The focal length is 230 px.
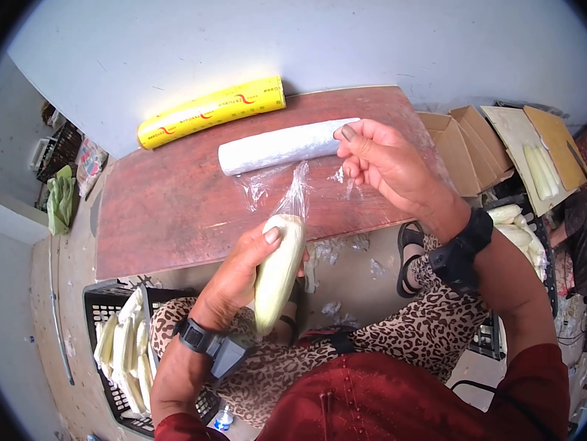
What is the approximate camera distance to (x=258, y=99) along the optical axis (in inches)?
18.34

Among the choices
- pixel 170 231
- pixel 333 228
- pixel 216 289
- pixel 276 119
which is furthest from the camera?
pixel 276 119

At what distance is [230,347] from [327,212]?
298 mm

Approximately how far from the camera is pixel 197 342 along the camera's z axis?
22.5 cm

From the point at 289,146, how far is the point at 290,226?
24.8 cm

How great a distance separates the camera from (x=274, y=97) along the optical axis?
0.468m

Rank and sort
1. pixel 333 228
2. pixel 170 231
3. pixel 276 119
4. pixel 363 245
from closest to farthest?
pixel 333 228
pixel 170 231
pixel 276 119
pixel 363 245

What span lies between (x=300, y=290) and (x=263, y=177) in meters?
0.379

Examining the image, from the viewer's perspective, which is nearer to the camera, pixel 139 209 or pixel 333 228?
pixel 333 228

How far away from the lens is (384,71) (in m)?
0.508

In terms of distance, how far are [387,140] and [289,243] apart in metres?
0.151

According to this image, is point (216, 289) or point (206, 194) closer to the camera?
point (216, 289)

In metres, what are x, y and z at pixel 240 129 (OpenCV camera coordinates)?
(-0.136, -0.231, 0.528)

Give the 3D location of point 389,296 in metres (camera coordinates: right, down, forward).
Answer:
(0.300, 0.237, 0.636)

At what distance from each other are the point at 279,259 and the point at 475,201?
0.830 meters

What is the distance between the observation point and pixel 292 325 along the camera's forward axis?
1.926 feet

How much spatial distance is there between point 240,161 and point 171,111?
0.267 m

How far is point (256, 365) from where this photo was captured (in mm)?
321

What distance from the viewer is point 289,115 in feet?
1.720

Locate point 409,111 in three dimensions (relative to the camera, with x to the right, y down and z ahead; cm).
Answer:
(30.5, -29.5, 49.6)

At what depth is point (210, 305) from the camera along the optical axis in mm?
241

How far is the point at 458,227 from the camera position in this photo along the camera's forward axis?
191mm

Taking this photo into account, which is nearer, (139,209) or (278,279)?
(278,279)
